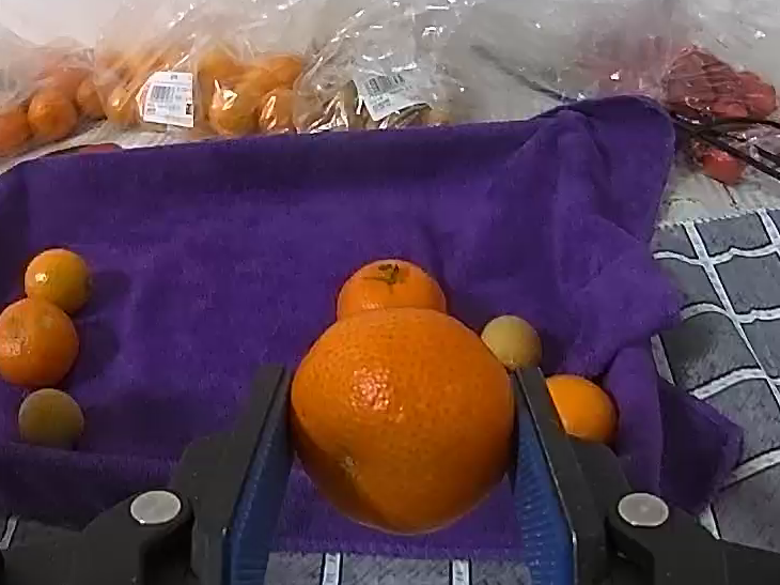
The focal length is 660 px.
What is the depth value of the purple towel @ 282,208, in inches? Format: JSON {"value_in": 13.9}
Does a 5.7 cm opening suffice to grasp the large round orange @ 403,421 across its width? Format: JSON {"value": true}
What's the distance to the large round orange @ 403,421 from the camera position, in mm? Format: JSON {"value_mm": 97}
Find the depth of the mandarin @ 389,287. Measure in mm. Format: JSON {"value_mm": 244}
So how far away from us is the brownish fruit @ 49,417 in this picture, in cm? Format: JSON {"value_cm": 22.4}
